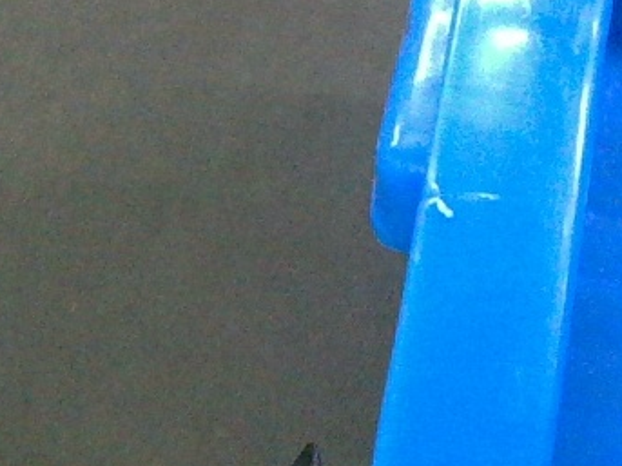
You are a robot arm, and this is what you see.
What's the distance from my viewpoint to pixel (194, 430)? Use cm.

around 32.8 centimetres

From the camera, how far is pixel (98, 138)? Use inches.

around 16.8 inches

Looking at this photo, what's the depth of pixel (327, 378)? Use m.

around 0.335 metres

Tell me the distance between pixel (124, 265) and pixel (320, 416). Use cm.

around 12.8 centimetres

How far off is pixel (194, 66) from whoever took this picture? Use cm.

around 45.2 centimetres

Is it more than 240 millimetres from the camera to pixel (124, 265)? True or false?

true

